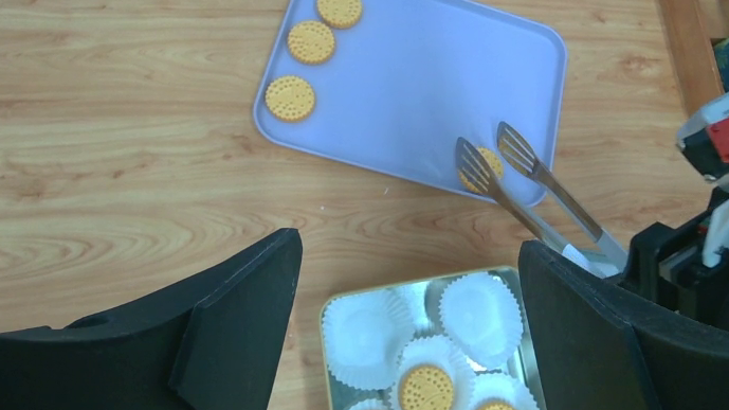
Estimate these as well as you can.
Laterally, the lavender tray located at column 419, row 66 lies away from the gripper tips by 0.4cm to the right.
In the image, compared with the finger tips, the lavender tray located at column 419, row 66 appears higher.
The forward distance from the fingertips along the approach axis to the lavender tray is 33.5cm.
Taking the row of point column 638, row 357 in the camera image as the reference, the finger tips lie above it.
